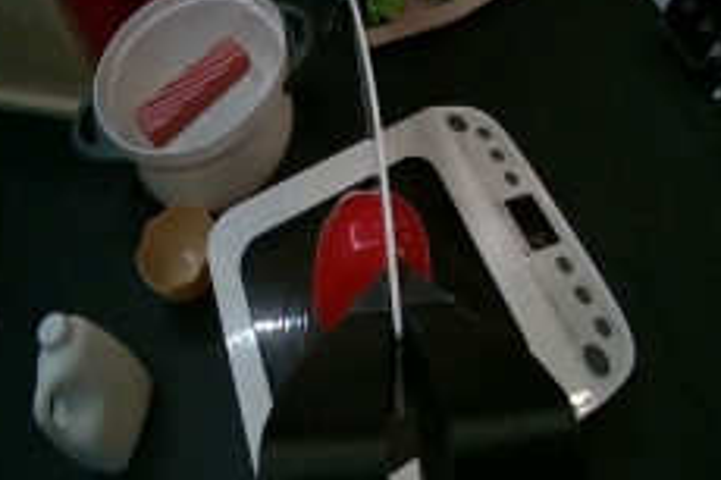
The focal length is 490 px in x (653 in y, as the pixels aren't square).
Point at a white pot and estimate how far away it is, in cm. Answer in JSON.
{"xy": [230, 161], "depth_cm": 25.2}
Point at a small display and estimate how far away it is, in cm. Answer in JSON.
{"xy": [531, 221], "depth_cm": 23.3}
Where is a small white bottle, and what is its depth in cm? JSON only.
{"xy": [89, 396], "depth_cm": 19.5}
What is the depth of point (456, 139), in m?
0.245
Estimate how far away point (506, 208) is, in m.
0.232
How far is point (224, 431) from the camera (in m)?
0.224
